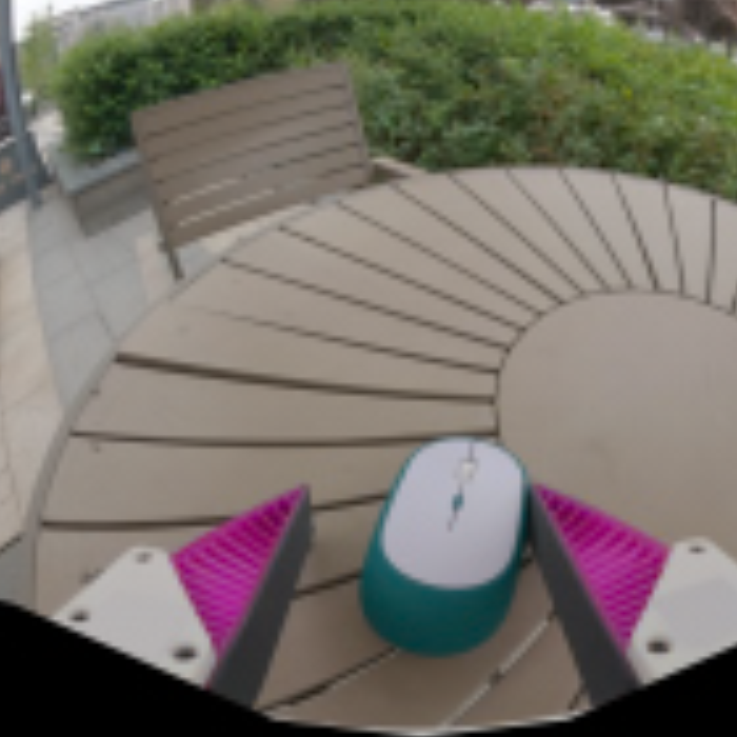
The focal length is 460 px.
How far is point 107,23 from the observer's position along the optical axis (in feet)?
10.488

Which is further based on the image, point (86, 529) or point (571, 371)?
point (571, 371)

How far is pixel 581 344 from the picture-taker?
27.2cm

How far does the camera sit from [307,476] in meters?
0.226

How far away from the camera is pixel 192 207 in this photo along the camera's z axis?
78.5 centimetres

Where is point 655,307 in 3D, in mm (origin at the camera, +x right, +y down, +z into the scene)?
(210, -41, 290)

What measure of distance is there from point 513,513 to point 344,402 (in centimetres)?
13.1

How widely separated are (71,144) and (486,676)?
11.841 ft

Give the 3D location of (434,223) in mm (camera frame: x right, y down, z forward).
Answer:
(60, -134, 411)

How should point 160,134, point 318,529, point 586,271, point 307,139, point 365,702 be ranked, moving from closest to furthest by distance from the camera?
point 365,702
point 318,529
point 586,271
point 160,134
point 307,139

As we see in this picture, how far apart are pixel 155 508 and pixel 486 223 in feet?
1.170

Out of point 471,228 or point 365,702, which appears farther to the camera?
point 471,228

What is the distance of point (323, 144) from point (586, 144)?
45.99 inches

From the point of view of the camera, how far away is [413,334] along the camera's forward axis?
29.8cm

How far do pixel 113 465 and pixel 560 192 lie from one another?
488 millimetres

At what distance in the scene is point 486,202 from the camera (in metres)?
0.439

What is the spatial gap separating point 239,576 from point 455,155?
7.054ft

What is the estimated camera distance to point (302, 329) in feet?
1.030

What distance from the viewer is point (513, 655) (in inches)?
5.92

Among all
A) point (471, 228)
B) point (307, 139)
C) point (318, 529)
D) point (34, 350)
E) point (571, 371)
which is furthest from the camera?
point (34, 350)

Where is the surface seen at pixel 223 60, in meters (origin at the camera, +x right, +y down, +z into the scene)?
(-1.067, -2.047, 2.519)

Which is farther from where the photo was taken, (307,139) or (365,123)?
(365,123)

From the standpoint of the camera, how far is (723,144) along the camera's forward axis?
3.379ft
